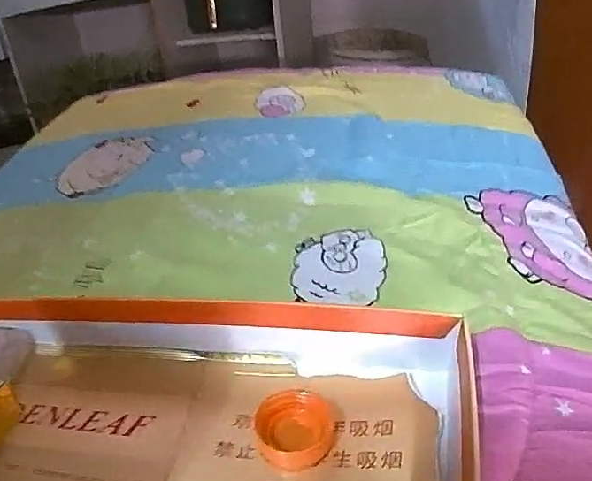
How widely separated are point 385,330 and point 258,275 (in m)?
0.095

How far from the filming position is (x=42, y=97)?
162.7 cm

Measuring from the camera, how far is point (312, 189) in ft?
1.183

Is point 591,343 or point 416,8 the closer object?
point 591,343

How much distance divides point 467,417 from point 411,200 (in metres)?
0.189

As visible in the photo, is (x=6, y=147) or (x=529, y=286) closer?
(x=529, y=286)

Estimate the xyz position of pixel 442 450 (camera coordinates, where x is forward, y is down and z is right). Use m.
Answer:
(0.188, 0.077, 0.056)

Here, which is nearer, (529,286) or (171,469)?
(171,469)

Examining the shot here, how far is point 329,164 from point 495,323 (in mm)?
183

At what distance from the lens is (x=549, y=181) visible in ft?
1.203

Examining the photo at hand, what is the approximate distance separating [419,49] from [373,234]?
129.9cm

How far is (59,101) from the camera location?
65.13 inches

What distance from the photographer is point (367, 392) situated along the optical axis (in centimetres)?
21.6

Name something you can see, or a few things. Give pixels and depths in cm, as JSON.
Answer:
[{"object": "box", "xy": [191, 312], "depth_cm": 23.1}]

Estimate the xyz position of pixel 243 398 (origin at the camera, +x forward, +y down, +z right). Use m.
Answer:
(0.220, 0.066, -0.022)

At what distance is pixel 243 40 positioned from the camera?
4.755ft

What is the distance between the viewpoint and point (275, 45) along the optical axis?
56.55 inches

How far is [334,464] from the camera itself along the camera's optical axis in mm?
190
